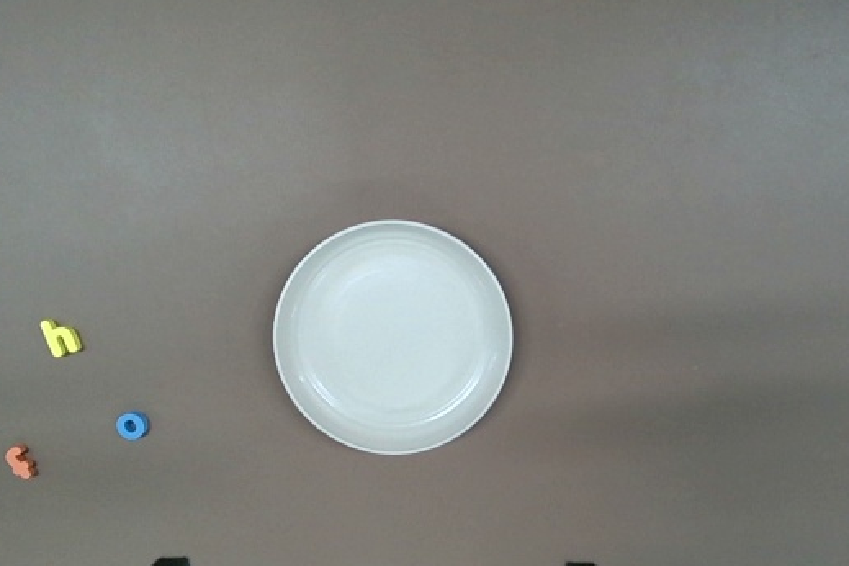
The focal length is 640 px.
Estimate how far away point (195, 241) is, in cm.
53.4
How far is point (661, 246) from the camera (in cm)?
53.0
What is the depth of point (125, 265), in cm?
54.0
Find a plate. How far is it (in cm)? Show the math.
Pixel: (393, 318)
Endpoints: (274, 337), (511, 337)
Size in pixels = 511 − 274 = 237 px
Real size ≈ 19.7 cm
Depth = focal length × real size ÷ size in pixels = 640 × 19.7 ÷ 237 = 53.2 cm
